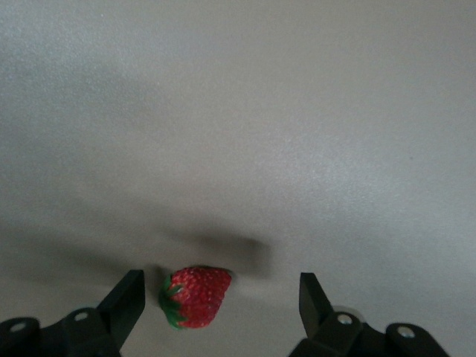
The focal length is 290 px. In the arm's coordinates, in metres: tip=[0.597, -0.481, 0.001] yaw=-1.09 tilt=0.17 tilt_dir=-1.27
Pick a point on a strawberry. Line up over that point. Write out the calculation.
Strawberry: pixel (192, 291)
Spot straight below the gripper: (222, 290)
Offset right in the picture ≈ -0.016 m
Offset up in the picture ≈ 0.007 m
Picture right, in the arm's axes = (cos(yaw), sin(yaw)) = (cos(-1.09), sin(-1.09)) = (0.462, -0.887)
Picture up, in the arm's axes = (-sin(yaw), cos(yaw)) = (0.887, 0.462)
Move = offset right × picture right + offset up × picture up = -0.016 × (0.462, -0.887) + 0.007 × (0.887, 0.462) = (-0.001, 0.017) m
Goal = tip + move = (0.597, -0.481) + (-0.001, 0.017) = (0.596, -0.464) m
Length of the move = √((-0.001)² + 0.017²) = 0.017 m
Lined up to begin with (within 0.02 m)? 0.017 < 0.02, so yes
